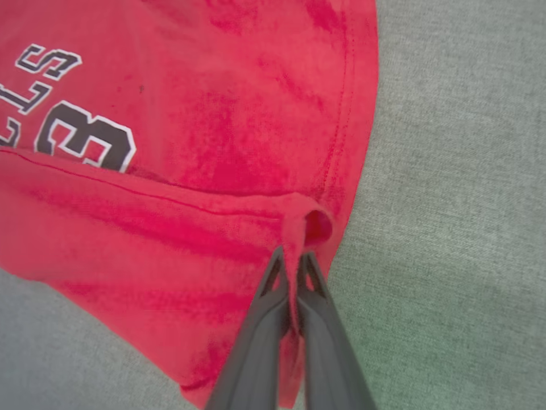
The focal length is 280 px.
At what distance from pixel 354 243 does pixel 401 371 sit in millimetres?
60

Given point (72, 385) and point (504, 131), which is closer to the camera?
point (504, 131)

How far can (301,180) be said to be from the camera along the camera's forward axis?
5.52 inches

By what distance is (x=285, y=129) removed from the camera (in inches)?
5.84

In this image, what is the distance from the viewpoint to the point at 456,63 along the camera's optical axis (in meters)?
0.144

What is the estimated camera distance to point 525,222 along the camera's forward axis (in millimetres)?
120

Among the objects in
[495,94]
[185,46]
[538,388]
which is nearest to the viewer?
[538,388]

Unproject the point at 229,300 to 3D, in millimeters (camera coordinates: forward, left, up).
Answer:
(140, 21, -47)

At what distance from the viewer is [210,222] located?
5.56 inches

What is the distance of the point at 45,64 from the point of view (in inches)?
8.22

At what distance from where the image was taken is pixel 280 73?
0.156 metres

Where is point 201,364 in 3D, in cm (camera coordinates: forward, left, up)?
(13.7, 3.4, -7.7)

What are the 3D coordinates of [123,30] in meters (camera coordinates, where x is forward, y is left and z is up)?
(0.194, 0.102, 0.120)

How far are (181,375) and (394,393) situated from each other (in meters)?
0.102

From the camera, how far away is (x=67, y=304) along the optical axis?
0.173m

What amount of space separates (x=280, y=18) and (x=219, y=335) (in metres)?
0.176

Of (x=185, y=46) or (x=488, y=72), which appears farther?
(x=185, y=46)

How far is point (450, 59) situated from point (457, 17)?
0.030 meters

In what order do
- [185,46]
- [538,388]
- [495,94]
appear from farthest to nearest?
[185,46] > [495,94] > [538,388]

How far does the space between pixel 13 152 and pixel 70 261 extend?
0.295 feet

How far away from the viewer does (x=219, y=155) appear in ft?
0.507

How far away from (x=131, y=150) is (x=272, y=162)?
0.088 meters
